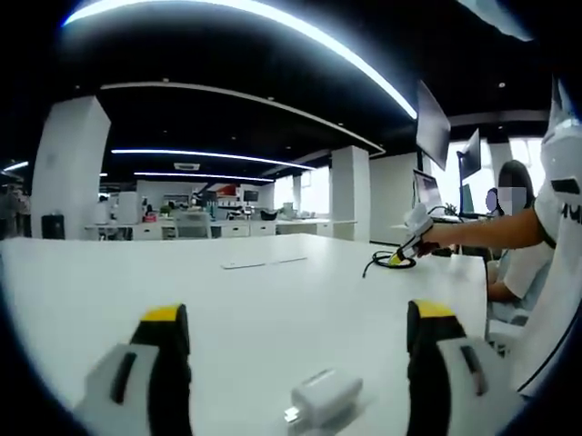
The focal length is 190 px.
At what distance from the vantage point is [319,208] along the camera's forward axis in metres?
6.131

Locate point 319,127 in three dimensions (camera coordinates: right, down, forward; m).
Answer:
(0.541, -2.008, 3.930)

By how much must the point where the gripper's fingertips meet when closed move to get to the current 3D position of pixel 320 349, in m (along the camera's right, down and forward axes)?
(0.033, 0.108, 0.066)

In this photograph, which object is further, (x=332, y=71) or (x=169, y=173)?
(x=169, y=173)

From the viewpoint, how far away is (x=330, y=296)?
34.9 centimetres

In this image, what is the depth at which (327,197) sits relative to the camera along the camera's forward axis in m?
5.911

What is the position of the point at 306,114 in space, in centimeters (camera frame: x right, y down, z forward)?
(20.0, -193.6, 324.8)

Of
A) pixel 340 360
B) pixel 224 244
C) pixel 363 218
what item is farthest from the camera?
pixel 363 218

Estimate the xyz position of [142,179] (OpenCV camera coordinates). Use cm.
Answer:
(-549.3, -137.0, 515.6)

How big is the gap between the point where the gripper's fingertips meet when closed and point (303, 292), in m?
0.269

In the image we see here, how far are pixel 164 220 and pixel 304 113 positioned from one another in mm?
3049

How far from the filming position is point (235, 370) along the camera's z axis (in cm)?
14.5

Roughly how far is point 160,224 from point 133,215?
41.1cm

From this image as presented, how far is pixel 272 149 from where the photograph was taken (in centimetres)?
513.5

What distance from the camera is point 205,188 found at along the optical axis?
622.7 centimetres

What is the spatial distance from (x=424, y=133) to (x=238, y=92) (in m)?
2.692

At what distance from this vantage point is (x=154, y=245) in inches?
29.34

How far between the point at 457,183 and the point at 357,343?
16.099 feet

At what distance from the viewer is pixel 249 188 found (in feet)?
21.647

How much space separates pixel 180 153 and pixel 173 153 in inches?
9.11

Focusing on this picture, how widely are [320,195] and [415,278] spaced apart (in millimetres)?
5783

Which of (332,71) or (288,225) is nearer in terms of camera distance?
(332,71)

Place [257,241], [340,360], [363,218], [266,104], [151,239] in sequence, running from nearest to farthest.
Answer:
1. [340,360]
2. [257,241]
3. [151,239]
4. [266,104]
5. [363,218]

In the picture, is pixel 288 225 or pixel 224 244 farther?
pixel 288 225

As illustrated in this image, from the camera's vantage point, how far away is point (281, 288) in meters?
0.393

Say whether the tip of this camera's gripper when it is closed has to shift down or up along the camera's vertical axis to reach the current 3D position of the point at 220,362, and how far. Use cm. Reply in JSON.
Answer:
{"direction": "down", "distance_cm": 10.8}

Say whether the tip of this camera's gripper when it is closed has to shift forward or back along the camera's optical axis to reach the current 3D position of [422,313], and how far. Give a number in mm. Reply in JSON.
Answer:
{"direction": "back", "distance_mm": 47}
